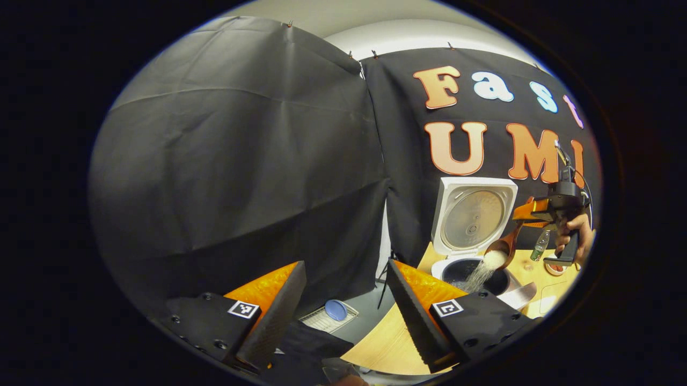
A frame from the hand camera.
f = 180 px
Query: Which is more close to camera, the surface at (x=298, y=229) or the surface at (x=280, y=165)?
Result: surface at (x=280, y=165)
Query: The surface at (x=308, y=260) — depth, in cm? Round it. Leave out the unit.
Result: 59
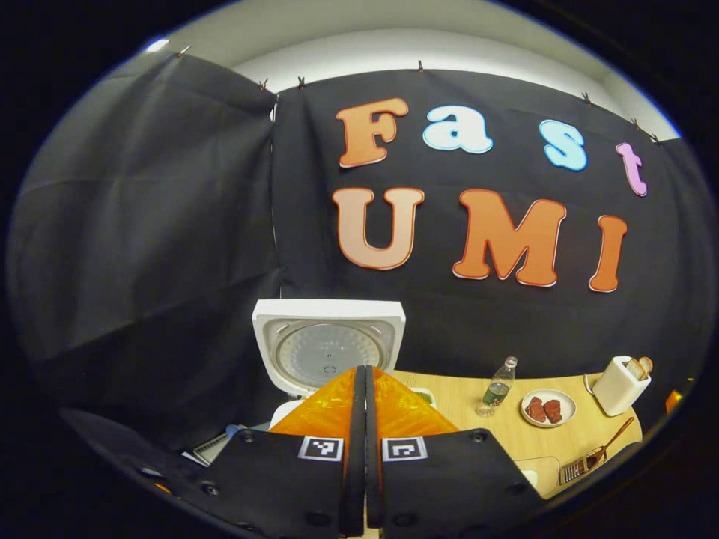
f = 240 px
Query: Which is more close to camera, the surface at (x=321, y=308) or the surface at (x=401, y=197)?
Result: surface at (x=321, y=308)
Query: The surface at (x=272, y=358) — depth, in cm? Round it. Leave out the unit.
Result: 38
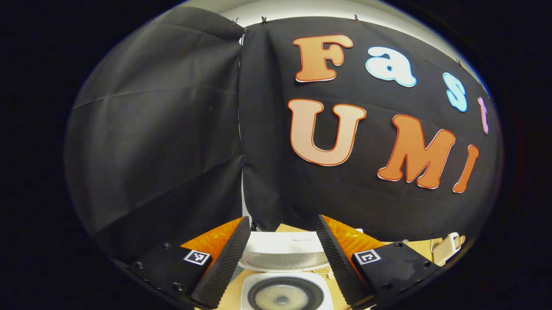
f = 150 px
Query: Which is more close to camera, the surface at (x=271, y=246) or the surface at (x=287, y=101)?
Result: surface at (x=271, y=246)
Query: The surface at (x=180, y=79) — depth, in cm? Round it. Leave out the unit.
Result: 41
